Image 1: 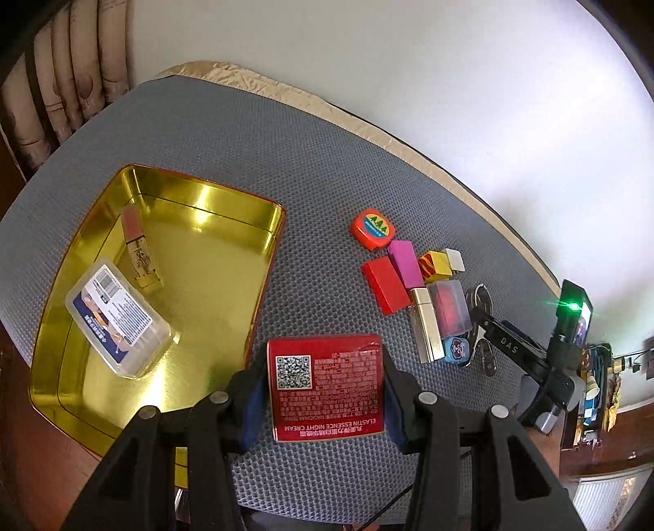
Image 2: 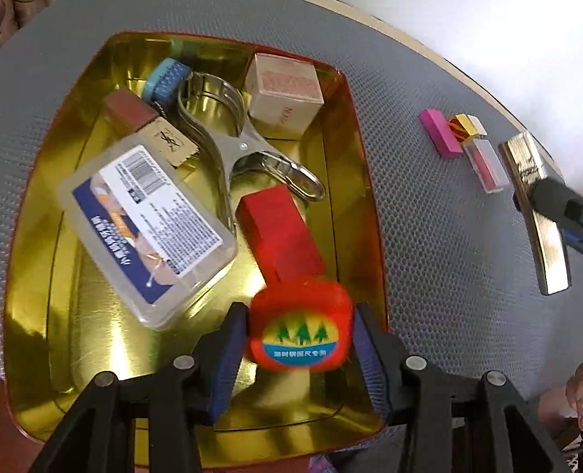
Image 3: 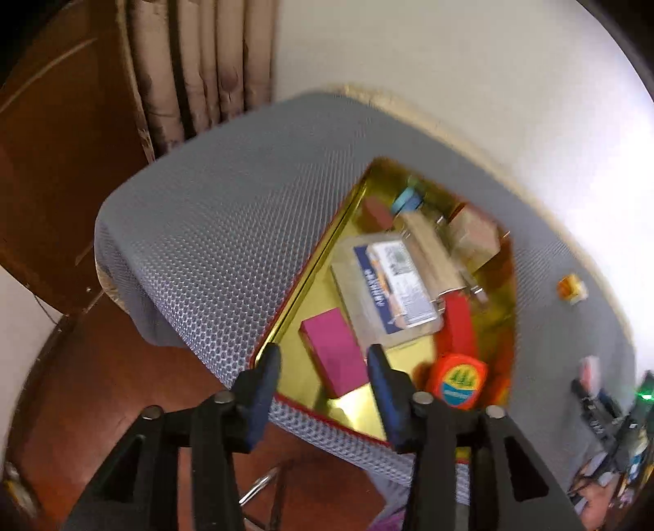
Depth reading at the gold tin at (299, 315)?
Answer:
around 19.2 cm
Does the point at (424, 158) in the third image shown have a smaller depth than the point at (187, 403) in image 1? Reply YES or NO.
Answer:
NO
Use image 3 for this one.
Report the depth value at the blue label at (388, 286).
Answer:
around 17.9 cm
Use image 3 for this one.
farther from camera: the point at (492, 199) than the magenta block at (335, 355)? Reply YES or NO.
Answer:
YES
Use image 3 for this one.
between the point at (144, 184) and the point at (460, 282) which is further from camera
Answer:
the point at (144, 184)
